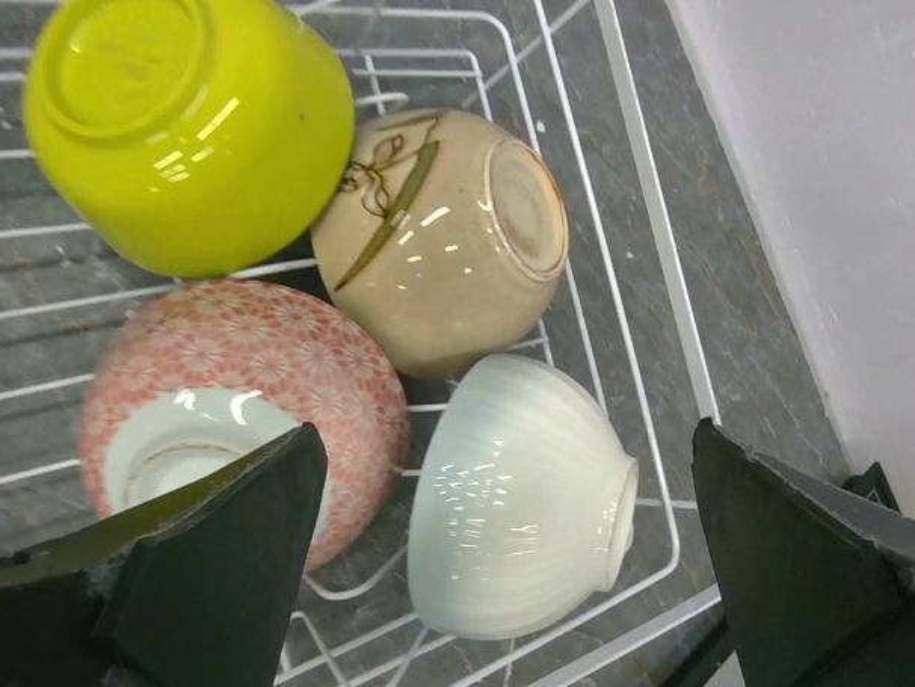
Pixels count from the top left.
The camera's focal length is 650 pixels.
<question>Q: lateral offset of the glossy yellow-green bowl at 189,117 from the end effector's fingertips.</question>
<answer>left by 9.7 cm</answer>
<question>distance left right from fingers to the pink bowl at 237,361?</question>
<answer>left by 8.4 cm</answer>
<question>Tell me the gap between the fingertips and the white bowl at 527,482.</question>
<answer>8.4 cm</answer>
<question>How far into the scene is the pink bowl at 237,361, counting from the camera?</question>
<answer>20.1 cm</answer>
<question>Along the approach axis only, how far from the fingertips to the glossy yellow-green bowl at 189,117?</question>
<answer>10.2 cm</answer>
